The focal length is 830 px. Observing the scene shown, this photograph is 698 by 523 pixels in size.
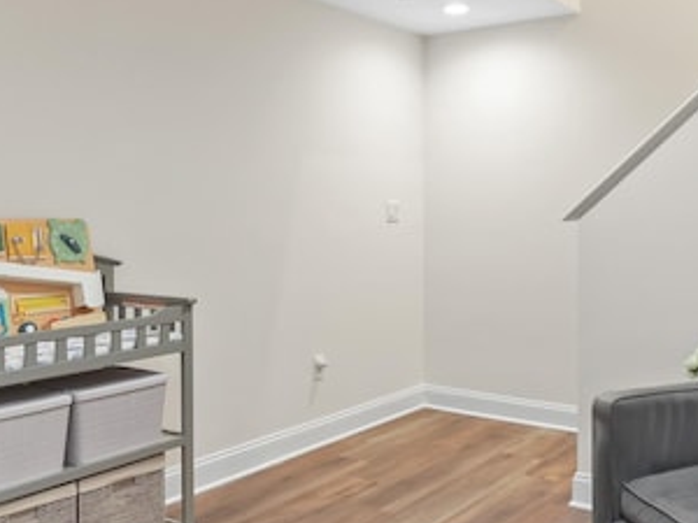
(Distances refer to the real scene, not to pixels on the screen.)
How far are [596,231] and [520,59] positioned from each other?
1663 millimetres

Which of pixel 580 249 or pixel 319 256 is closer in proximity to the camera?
pixel 580 249

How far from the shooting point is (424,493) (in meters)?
3.54

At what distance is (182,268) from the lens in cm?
358

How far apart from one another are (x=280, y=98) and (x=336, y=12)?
2.16ft

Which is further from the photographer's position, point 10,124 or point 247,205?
point 247,205

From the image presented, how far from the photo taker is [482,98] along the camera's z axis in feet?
15.4

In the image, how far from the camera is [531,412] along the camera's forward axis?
4.62 m

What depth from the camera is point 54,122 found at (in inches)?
123

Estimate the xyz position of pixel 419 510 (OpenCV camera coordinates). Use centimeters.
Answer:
(29, 100, 336)

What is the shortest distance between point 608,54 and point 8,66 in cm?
288

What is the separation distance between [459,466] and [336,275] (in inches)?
46.4

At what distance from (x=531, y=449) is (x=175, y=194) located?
213 centimetres

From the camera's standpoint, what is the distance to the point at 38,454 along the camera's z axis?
2540 millimetres

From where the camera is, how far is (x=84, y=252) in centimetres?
306

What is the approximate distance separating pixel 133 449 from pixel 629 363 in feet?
6.02

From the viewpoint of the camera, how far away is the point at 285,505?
11.4ft

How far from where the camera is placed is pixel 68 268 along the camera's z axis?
2962 millimetres

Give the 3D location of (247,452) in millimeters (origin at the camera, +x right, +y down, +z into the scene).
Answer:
(-447, 865, 3873)

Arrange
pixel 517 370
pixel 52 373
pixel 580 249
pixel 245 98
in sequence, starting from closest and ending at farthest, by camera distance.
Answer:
pixel 52 373
pixel 580 249
pixel 245 98
pixel 517 370

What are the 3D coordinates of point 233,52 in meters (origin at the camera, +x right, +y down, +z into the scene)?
(-0.51, -0.95, 3.78)

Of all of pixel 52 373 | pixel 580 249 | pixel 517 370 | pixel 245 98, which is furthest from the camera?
pixel 517 370

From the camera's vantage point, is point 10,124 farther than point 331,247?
No
